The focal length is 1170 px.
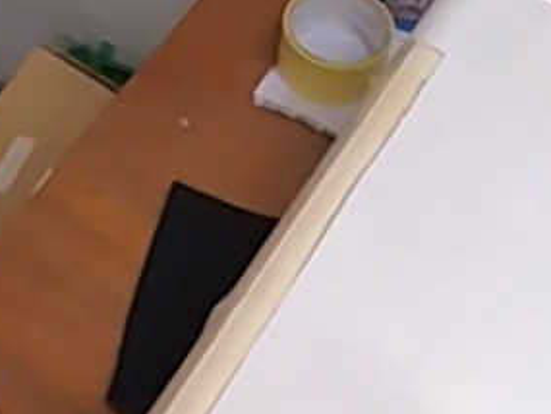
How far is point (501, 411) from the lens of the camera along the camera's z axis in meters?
0.64

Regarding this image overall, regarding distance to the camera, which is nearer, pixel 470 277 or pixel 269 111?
pixel 470 277

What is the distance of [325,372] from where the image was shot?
0.64 metres

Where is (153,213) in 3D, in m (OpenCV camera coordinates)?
(-0.092, 0.005, 0.879)

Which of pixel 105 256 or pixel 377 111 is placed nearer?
pixel 377 111

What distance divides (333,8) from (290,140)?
112 mm

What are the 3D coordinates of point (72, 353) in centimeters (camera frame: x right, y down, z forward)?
(-14.1, 10.1, 80.9)

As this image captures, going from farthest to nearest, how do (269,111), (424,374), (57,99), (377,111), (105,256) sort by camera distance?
(57,99), (269,111), (105,256), (377,111), (424,374)

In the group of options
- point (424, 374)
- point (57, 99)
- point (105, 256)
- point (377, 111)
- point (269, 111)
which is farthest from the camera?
point (57, 99)

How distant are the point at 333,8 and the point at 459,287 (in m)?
0.35

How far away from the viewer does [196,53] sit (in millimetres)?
946

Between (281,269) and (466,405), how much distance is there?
126 millimetres

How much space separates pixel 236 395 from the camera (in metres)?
0.63

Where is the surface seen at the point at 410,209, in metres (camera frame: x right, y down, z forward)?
(0.079, 0.002, 0.690)

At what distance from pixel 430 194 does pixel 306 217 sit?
74 mm

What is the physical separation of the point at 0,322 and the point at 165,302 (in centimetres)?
11.6

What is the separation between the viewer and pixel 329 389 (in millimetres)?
637

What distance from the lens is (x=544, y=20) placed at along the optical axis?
76.7 centimetres

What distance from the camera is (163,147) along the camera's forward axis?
0.91 meters

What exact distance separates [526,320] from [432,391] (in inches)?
2.82

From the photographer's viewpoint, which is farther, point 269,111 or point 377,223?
point 269,111

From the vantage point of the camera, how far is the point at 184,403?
626 mm

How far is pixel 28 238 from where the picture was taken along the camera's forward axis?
84.3 centimetres
